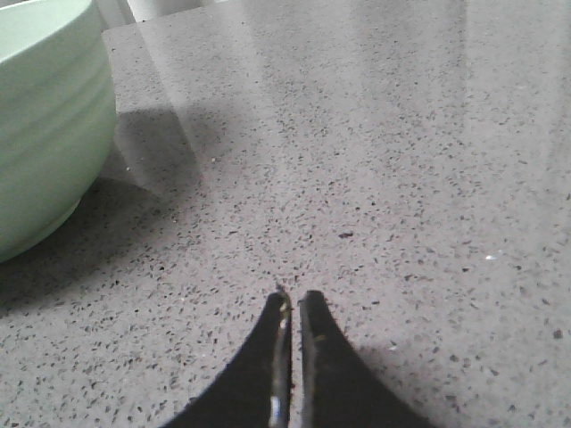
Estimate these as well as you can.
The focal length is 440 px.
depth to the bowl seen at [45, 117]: 7 inches.
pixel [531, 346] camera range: 5 inches.
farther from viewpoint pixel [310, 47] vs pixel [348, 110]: Pixel [310, 47].
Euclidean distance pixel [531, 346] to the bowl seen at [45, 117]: 8 inches.
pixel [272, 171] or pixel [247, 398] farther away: Pixel [272, 171].
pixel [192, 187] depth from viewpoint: 10 inches.
